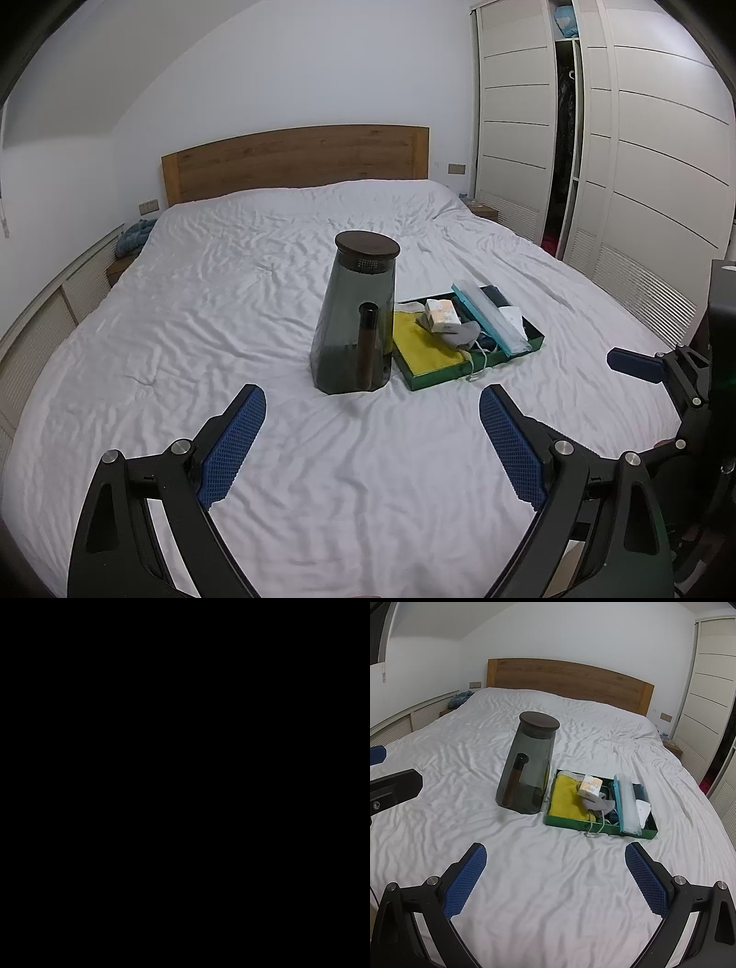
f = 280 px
> Distance between the wooden headboard near (294, 157) and point (234, 426) please
Options: 47.6 inches | 33.0 inches | 68.7 inches | 99.1 inches
68.7 inches
> Which sits closer to the camera, the wooden headboard near (294, 157) or point (607, 280), in this frame?
Options: the wooden headboard near (294, 157) | point (607, 280)
point (607, 280)
> Judging from the image, how far is point (531, 186) from point (607, 280)?
Options: 18.7 inches | 29.9 inches
29.9 inches
